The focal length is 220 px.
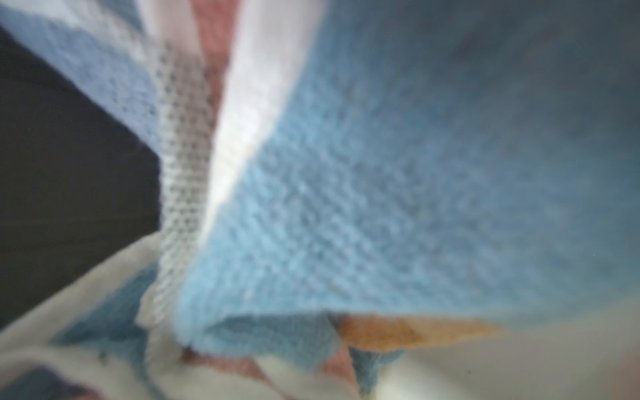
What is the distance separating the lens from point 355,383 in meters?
0.067

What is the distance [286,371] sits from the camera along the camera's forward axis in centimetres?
8.3

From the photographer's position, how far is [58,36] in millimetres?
64

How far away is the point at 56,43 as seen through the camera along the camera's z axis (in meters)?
0.066

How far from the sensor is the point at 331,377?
0.066m

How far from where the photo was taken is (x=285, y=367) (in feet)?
0.274

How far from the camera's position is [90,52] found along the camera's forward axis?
0.215ft

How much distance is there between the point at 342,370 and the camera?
67mm
